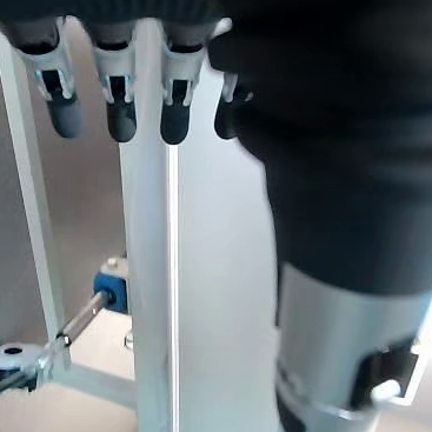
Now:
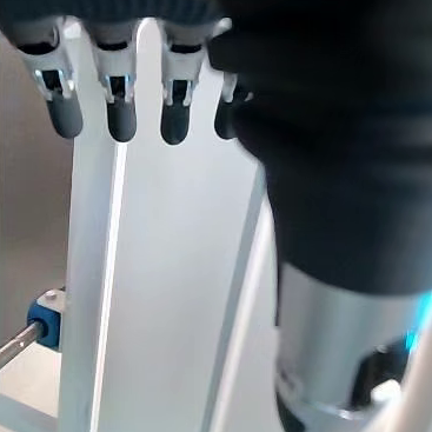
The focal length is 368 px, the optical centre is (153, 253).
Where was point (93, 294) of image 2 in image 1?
[152, 258]
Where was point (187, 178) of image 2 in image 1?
hidden
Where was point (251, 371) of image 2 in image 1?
hidden
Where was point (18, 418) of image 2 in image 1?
[91, 384]
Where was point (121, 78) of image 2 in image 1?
on the gripper
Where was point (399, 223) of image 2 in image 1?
on the gripper
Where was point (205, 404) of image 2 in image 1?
hidden
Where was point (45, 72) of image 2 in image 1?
on the gripper
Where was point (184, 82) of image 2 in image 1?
on the gripper
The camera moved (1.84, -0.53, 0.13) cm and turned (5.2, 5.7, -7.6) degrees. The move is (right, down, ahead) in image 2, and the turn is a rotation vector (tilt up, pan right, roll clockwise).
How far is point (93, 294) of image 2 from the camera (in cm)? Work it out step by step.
Match in image 1: (152, 258)
Lens distortion: small
With the camera's turn undone = (152, 258) rotated by (-5.2, -5.7, 7.6) degrees = (112, 289)
Disparity in x = 112 − 93 = 19 px
Pixels from centre = 112 − 153 = -41 px
Depth = (focal length × move right − pixels from centre × move ahead) / disparity = (368 × 1.84 − (-41) × 0.13) / 19 = (677.12 − (-5.33)) / 19 = 682.45 / 19 = 35.9 cm
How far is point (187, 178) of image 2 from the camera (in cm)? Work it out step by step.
Match in image 1: hidden, so can't triangulate
Estimated depth ≈ 27.1 cm
